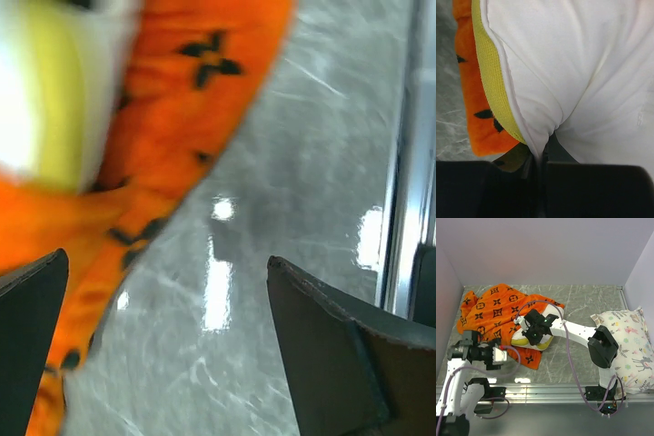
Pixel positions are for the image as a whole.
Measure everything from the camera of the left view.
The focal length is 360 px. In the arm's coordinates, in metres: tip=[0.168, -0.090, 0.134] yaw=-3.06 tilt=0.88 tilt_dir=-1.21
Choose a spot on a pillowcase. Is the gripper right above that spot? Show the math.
Pillowcase: at (28, 227)
Going straight down, the gripper lands at: (229, 235)
Gap right in the picture ≈ -0.113 m
Gap up in the picture ≈ 0.008 m
Picture right, in the arm's axes = (cos(yaw), sin(yaw)) = (cos(-3.06), sin(-3.06)) = (-0.997, -0.082)
Picture up, in the arm's axes = (-sin(yaw), cos(yaw)) = (0.082, -0.997)
Move = gap right × picture right + gap up × picture up = -0.113 × (-0.997, -0.082) + 0.008 × (0.082, -0.997) = (0.113, 0.001) m
New position = tip + move = (0.168, -0.090) + (0.113, 0.001) = (0.281, -0.089) m
Length of the move = √(0.113² + 0.001²) = 0.113 m
Lined up (within 0.02 m)? 0.113 ≥ 0.02, so no
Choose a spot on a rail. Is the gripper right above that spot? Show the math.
Rail: at (409, 154)
Going straight down, the gripper lands at: (229, 235)
Gap right in the picture ≈ 0.119 m
Gap up in the picture ≈ 0.057 m
Picture right, in the arm's axes = (cos(yaw), sin(yaw)) = (cos(-3.06), sin(-3.06)) = (-0.997, -0.082)
Picture up, in the arm's axes = (-sin(yaw), cos(yaw)) = (0.082, -0.997)
Move = gap right × picture right + gap up × picture up = 0.119 × (-0.997, -0.082) + 0.057 × (0.082, -0.997) = (-0.114, -0.067) m
New position = tip + move = (0.168, -0.090) + (-0.114, -0.067) = (0.054, -0.157) m
Length of the move = √((-0.114)² + (-0.067)²) = 0.132 m
Lined up (within 0.02 m)? 0.132 ≥ 0.02, so no
